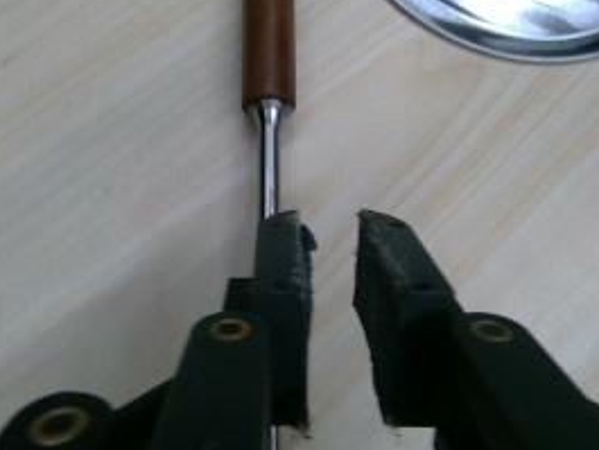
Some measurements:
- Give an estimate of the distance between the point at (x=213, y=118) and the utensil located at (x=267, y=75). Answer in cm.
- about 2.4cm
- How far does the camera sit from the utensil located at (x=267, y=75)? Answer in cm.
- about 15.3cm
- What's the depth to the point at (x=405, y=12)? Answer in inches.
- about 7.1in
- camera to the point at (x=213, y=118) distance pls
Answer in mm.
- about 164mm
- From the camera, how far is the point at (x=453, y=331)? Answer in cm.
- about 7.3cm
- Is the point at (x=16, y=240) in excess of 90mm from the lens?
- yes
